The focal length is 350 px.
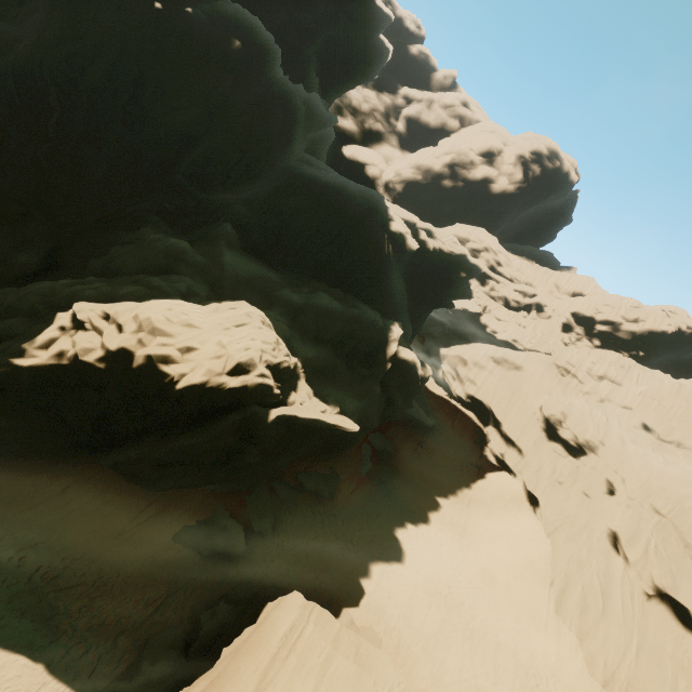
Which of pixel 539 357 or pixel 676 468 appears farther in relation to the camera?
pixel 539 357

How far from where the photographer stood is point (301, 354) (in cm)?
2191

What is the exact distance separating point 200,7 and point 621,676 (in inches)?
1807

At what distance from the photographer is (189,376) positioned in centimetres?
1400

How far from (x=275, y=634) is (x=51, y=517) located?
447 inches

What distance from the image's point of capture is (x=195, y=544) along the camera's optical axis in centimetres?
1780

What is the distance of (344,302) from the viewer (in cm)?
3075

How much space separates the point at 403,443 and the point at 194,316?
27.8 metres

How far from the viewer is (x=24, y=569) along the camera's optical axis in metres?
14.0

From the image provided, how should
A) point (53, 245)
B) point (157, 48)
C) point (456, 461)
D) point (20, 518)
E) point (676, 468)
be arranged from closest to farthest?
point (20, 518)
point (157, 48)
point (53, 245)
point (676, 468)
point (456, 461)

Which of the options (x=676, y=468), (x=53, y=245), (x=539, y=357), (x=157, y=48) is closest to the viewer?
(x=157, y=48)

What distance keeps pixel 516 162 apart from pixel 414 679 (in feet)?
301

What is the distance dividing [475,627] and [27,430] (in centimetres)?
2575

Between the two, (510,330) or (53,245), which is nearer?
(53,245)

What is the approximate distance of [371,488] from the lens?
29.3 metres

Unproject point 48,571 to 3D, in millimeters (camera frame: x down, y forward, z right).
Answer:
(9371, 14383, -12383)

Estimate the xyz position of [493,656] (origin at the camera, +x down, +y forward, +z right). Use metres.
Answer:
(17.27, 19.22, 8.20)

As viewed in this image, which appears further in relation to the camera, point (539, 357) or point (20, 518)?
point (539, 357)

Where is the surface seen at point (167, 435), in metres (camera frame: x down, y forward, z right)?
(3.98, 15.45, -7.99)

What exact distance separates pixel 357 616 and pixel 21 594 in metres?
15.1

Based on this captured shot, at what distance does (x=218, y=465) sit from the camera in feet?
51.6

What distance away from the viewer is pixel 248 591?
17.7 m

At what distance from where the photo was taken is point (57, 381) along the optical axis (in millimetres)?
13758
